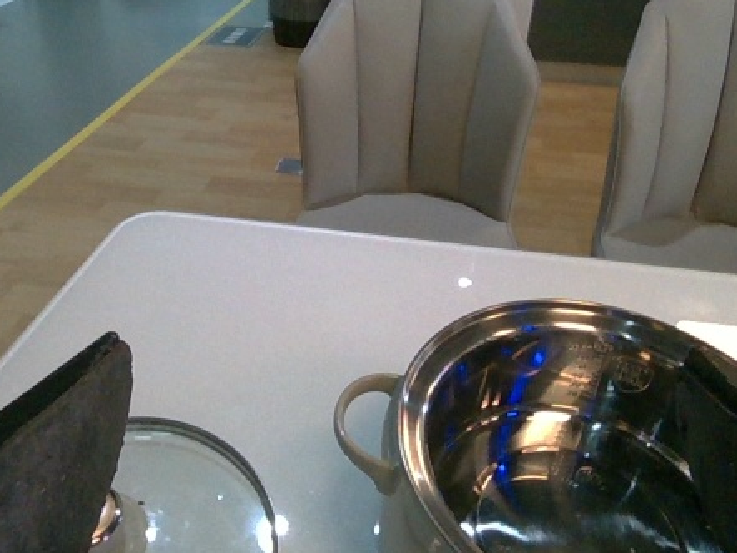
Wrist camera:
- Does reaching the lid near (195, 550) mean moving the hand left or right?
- Left, as far as I can tell.
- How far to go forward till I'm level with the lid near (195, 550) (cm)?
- About 20.7 cm.
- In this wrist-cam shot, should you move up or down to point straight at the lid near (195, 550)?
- The answer is down.
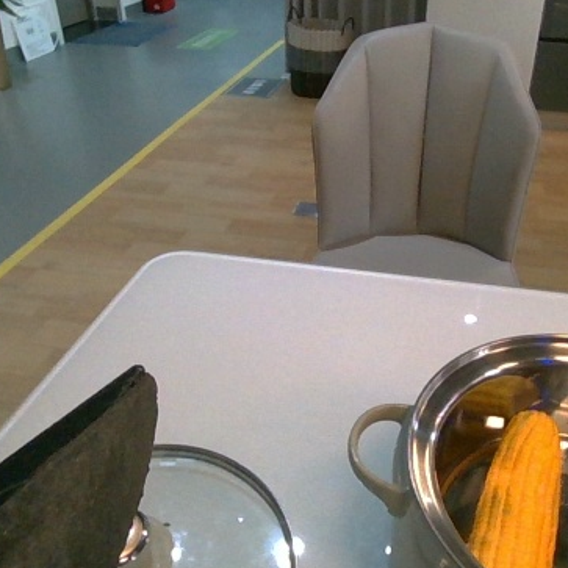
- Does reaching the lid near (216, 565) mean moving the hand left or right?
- Left, as far as I can tell.
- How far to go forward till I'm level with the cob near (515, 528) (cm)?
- About 16.7 cm.
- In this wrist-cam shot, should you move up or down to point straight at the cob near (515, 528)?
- The answer is down.
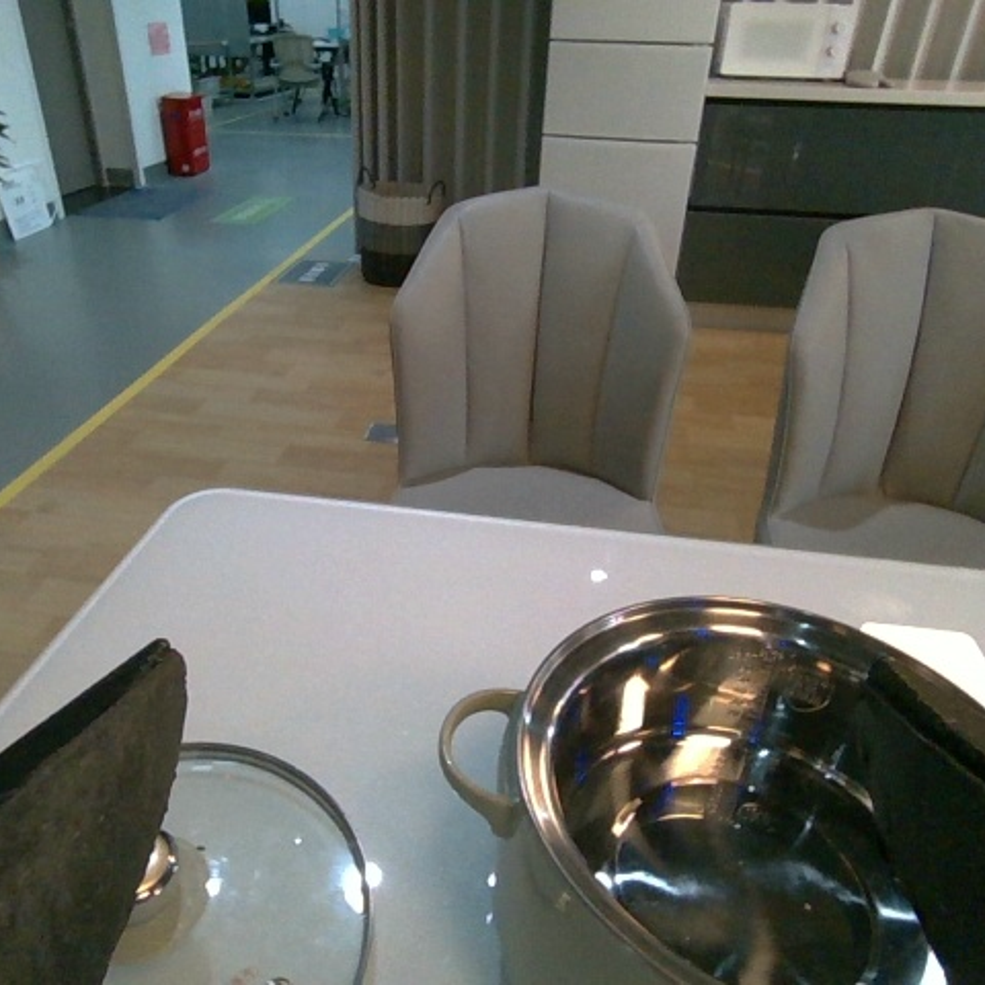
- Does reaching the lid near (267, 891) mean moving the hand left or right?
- Left, as far as I can tell.
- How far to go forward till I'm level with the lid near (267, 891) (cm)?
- About 21.7 cm.
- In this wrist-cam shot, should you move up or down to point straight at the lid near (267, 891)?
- The answer is down.
